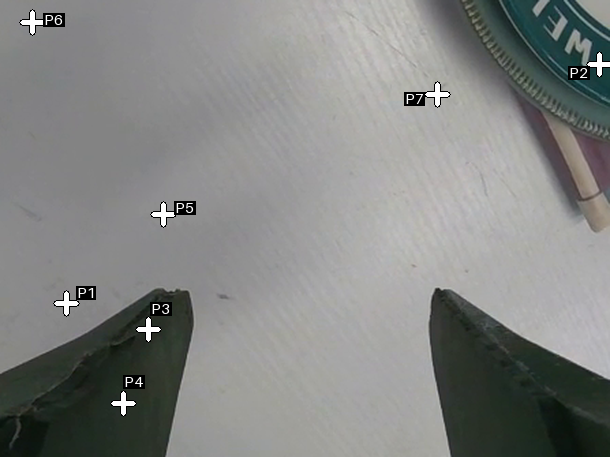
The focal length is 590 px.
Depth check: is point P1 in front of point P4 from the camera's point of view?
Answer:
Nope.
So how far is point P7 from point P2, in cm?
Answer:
Around 6.3 centimetres.
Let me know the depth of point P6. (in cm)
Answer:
Around 23.0 centimetres.
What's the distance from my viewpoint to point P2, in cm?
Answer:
Around 22.2 centimetres.
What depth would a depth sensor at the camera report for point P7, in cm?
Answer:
Around 25.2 centimetres.
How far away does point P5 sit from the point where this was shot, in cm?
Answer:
Around 26.0 centimetres.
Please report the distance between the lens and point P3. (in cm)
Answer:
Around 11.3 centimetres.
